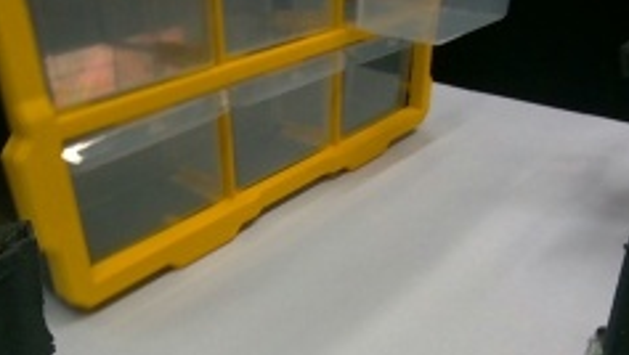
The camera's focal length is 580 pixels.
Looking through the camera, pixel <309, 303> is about 34.4 centimetres away.
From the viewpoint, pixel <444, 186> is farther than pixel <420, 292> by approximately 12.8 centimetres.
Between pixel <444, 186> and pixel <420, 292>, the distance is 14.8 centimetres.
